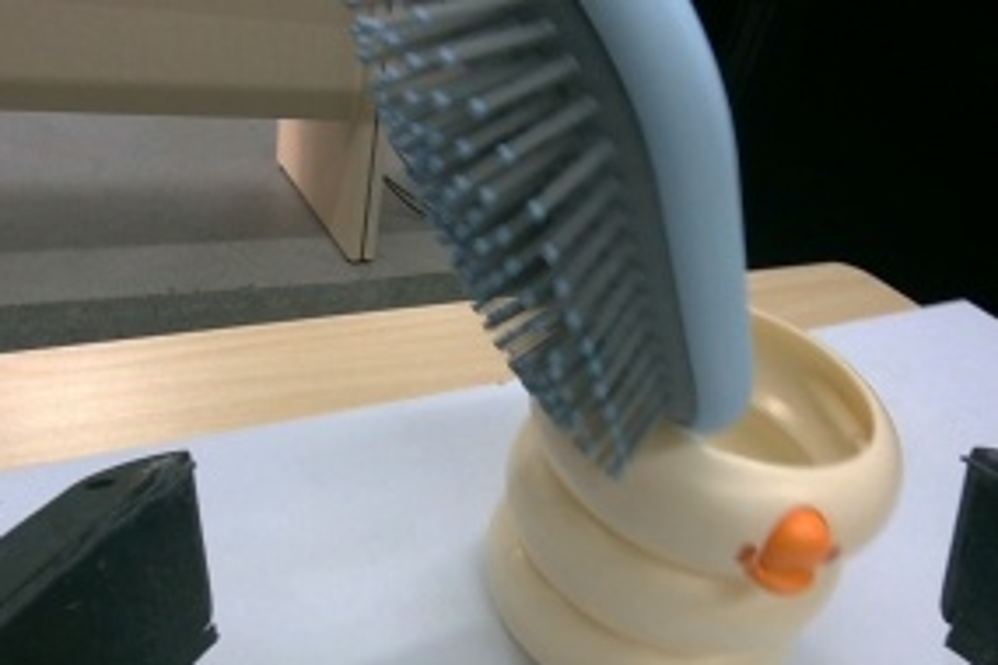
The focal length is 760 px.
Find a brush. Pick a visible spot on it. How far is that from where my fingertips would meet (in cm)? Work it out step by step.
Where the fingertips would meet: at (579, 471), depth ≈ 11.4 cm
Brush: at (555, 110), depth ≈ 10.6 cm
Forward = object depth - fingertip depth = 10.6 - 11.4 = -0.8 cm
Right of the fingertips ≈ -0.4 cm
Down from the fingertips ≈ -5.1 cm
Total distance = sqrt(forward^2 + right^2 + down^2) = sqrt((-0.8)^2 + (-0.4)^2 + (-5.1)^2) = 5.2 cm
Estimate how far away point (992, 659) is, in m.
0.08
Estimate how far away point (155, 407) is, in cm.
32.1
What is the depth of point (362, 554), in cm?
25.7
